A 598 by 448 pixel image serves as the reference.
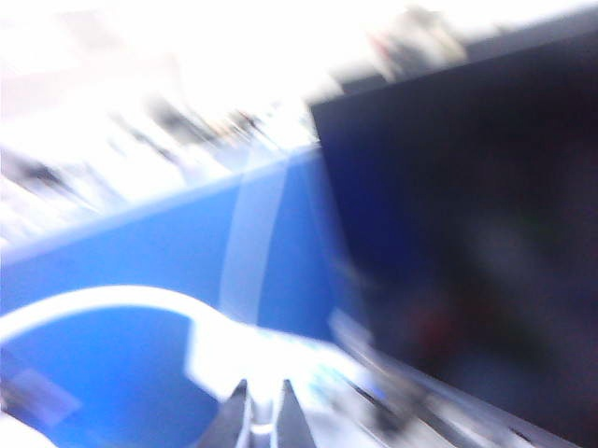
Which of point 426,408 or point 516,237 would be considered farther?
point 426,408

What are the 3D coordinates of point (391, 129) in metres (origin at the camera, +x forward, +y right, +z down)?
(0.404, 0.082, -0.089)

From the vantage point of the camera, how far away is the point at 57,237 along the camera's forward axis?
20.25 inches

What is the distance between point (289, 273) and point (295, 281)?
0.91 inches

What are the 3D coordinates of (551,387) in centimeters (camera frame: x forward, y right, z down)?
(36.7, 21.3, 14.2)

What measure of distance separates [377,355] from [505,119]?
367 mm

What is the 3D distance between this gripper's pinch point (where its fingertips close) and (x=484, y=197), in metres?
0.304

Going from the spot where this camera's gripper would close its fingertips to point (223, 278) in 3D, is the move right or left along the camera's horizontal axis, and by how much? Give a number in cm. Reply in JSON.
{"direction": "left", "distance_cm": 11.6}

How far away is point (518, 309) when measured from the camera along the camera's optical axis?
362 millimetres

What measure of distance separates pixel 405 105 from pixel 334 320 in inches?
21.69

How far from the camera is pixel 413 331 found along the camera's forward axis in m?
0.490

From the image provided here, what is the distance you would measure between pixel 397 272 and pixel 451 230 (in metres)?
0.098

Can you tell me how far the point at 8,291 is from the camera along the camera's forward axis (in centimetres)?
47.9

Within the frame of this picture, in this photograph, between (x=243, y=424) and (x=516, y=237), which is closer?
(x=243, y=424)

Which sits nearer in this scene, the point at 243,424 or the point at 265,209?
the point at 243,424

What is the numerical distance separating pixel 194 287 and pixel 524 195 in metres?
0.459

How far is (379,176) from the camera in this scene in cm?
43.8

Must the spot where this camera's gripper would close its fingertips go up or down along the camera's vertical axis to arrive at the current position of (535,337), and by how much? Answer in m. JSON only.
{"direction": "down", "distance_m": 0.060}

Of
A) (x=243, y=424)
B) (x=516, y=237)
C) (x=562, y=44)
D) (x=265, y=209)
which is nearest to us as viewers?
(x=243, y=424)

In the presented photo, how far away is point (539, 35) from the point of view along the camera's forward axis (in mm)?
290

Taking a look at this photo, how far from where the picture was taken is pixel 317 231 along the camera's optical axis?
31.00 inches

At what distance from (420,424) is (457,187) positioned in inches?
16.87

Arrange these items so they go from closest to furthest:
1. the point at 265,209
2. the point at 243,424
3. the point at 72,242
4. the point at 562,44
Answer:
the point at 243,424, the point at 562,44, the point at 72,242, the point at 265,209

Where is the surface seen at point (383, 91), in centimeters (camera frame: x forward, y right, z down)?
(39.7, 7.4, -12.2)

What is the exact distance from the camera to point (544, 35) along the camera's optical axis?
0.286 m

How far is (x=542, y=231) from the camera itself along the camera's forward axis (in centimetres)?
32.0

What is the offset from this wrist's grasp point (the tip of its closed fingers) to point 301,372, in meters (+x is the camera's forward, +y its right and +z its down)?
(0.618, 0.004, 0.215)
